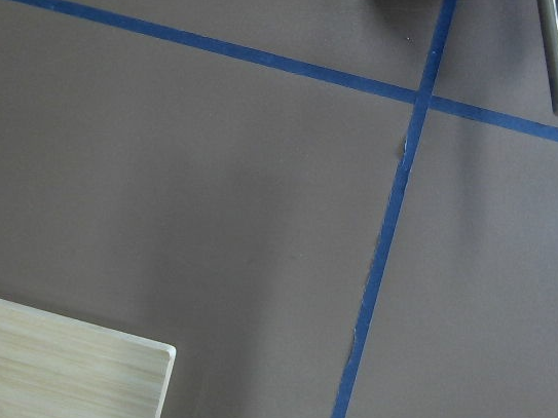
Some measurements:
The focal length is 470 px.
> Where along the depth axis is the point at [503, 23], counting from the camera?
353 mm
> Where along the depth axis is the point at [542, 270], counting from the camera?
348 mm
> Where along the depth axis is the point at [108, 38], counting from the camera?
365 mm
